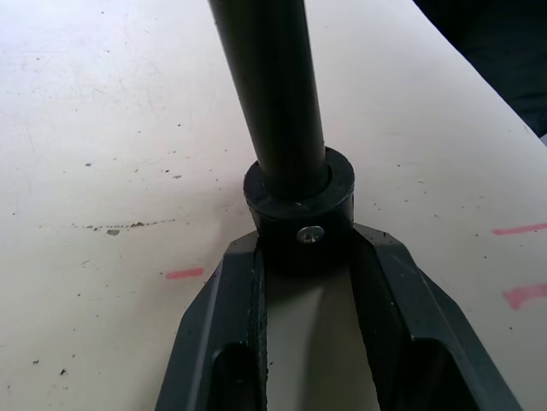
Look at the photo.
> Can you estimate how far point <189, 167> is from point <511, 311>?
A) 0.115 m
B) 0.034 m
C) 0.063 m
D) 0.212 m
A
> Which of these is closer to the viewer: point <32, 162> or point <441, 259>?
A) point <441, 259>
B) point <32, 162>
A
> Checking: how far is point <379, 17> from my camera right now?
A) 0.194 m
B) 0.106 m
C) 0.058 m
A
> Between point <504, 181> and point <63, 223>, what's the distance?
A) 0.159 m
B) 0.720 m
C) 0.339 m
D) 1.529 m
A
